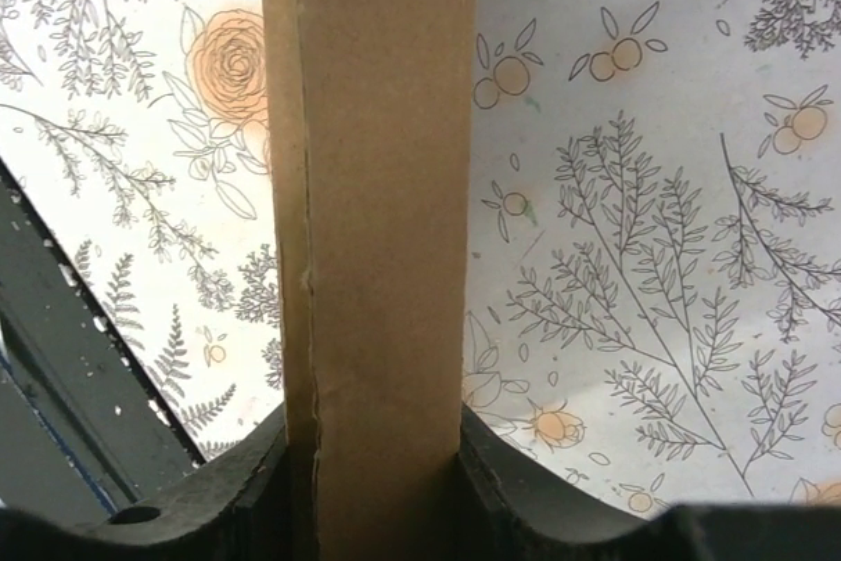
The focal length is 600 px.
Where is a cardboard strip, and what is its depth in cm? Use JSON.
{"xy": [369, 49], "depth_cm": 8.6}
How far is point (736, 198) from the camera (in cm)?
19.9
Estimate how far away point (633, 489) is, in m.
0.241
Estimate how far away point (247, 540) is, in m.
0.071
